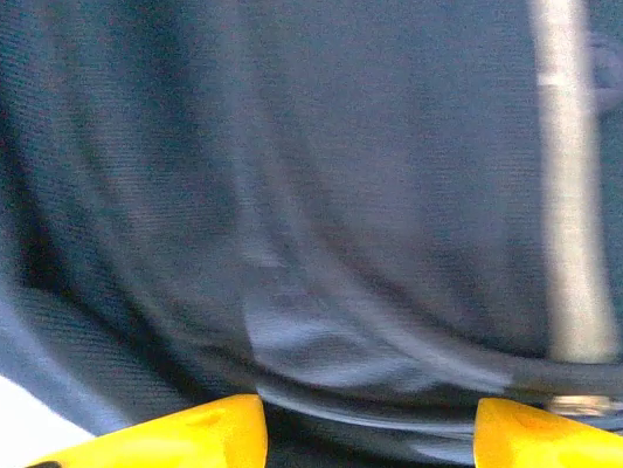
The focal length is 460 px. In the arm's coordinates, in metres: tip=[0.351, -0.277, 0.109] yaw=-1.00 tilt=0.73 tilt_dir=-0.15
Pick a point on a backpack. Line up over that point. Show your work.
Backpack: pixel (185, 272)
Spot straight below the gripper: (368, 419)
Error right in the image: about -0.035 m
Error up in the image: about 0.031 m
Image right, in the arm's axes = (cos(yaw), sin(yaw)) = (cos(-1.00), sin(-1.00)) = (0.540, -0.841)
Image up, in the arm's axes = (-sin(yaw), cos(yaw)) = (0.841, 0.540)
Move = error right * image right + error up * image up = -0.035 * (0.540, -0.841) + 0.031 * (0.841, 0.540) = (0.007, 0.046) m
New position = tip + move = (0.351, -0.277) + (0.007, 0.046) = (0.358, -0.231) m
Distance to move = sqrt(0.007^2 + 0.046^2) = 0.047 m
Lined up to begin with (within 0.02 m)? 0.047 >= 0.02, so no
